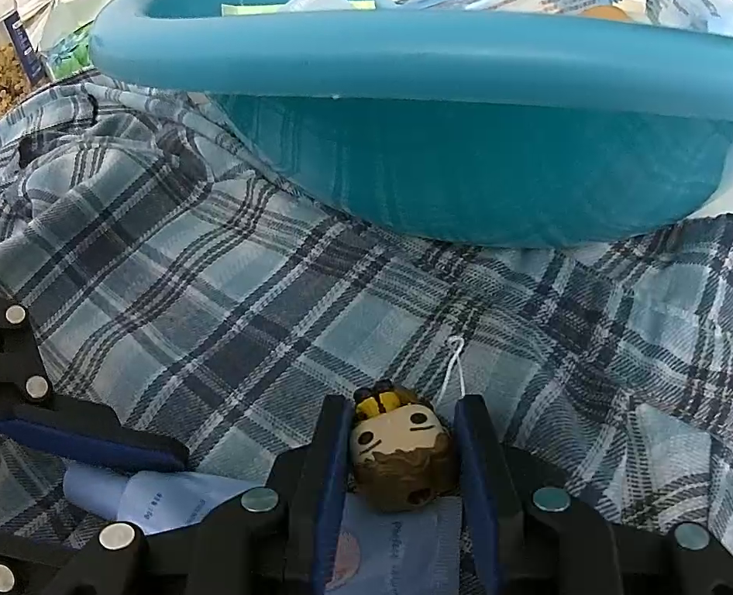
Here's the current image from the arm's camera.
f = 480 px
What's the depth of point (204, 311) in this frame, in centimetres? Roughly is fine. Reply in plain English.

Its depth is about 17 cm.

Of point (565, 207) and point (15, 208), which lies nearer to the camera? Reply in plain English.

Point (565, 207) is the nearer one.

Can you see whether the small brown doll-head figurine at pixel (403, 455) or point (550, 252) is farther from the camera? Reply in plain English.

Farther: point (550, 252)

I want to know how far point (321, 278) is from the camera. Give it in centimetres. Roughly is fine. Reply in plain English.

17 cm or so.

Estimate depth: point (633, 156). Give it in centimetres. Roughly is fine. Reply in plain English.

10 cm or so.

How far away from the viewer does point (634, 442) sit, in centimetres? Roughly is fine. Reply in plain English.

About 11 cm from the camera.

